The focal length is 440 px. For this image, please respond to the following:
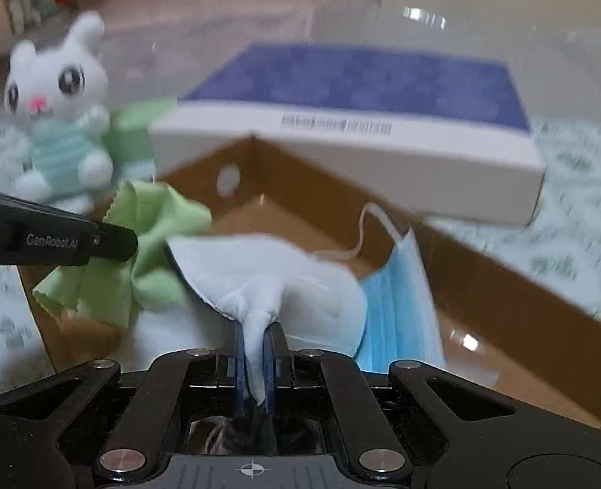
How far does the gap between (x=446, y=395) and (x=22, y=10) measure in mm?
1978

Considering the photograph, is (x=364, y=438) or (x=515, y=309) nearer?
(x=364, y=438)

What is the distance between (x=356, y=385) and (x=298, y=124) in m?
0.323

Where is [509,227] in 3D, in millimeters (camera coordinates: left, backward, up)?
(-176, -341, 12)

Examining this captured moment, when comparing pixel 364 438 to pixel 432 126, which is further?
pixel 432 126

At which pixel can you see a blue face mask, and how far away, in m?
(395, 309), 0.237 m

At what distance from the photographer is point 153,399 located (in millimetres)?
73

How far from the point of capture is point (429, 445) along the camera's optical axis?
0.225 ft

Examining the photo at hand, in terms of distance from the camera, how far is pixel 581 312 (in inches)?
7.63

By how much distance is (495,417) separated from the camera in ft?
0.239

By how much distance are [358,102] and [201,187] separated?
0.564 ft

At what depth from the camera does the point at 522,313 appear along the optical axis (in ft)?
0.746

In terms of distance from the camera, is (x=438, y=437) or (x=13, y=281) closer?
(x=438, y=437)

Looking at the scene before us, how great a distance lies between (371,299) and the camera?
0.874 feet

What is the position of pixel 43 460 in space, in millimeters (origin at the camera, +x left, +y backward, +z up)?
(36, -50, -32)

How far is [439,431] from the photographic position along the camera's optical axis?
0.066 metres

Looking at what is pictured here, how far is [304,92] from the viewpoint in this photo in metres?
0.431

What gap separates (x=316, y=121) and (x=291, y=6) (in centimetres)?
101.9

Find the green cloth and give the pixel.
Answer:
(146, 256)

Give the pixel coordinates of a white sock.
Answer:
(283, 273)
